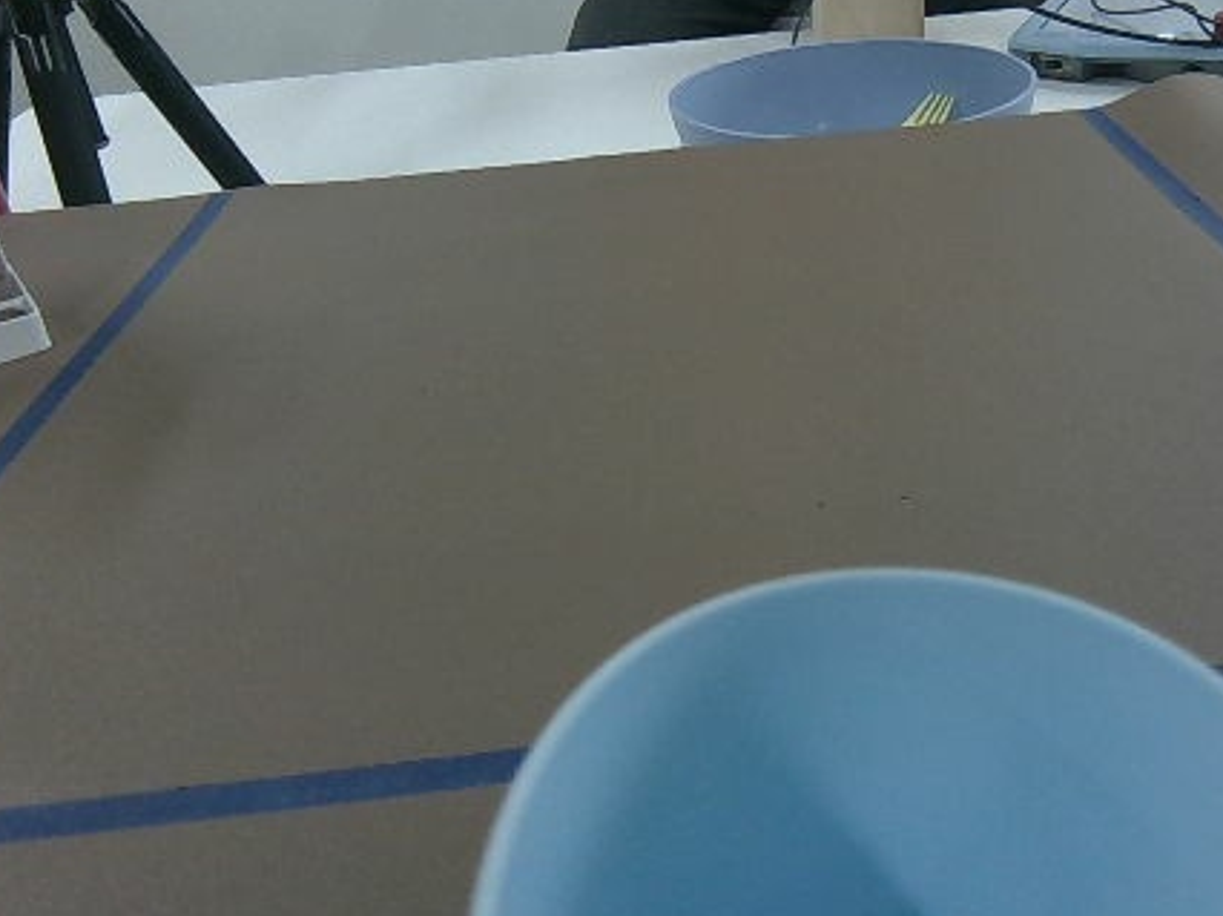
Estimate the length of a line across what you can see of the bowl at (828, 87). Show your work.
Real span ≈ 19.7 cm
Opposite edges: (669, 105), (1029, 67)
Span in the image = √((1029 - 669)² + (105 - 67)²) = 362 px
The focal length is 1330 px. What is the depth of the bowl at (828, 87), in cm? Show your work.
Depth = focal length · real span / span in the image = 1330 · 19.7 / 362 = 72.4 cm
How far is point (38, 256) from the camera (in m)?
0.55
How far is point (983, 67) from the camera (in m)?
0.75
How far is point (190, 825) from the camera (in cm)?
26.1
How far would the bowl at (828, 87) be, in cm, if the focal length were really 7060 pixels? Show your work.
Depth = focal length · real span / span in the image = 7060 · 19.7 / 362 = 384.2 cm
